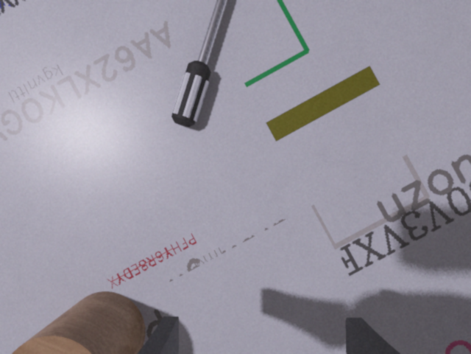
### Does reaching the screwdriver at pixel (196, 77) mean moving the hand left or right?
To reach the screwdriver at pixel (196, 77), the hand has to go left.

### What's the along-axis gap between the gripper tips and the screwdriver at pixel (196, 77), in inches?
Counting only the direction the gripper points, the screwdriver at pixel (196, 77) is ahead of the jaw tips by 2.2 in.

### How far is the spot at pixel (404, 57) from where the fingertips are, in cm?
The Euclidean distance from the gripper fingertips to the spot at pixel (404, 57) is 19.3 cm.

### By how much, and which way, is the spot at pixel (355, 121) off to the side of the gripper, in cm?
The TCP must translate sideways to align with the spot at pixel (355, 121), by 6.8 cm to the right.

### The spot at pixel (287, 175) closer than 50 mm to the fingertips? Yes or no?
No.

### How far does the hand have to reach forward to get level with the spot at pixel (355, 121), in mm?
Counting only the direction the gripper points, the spot at pixel (355, 121) is ahead of the jaw tips by 72 mm.

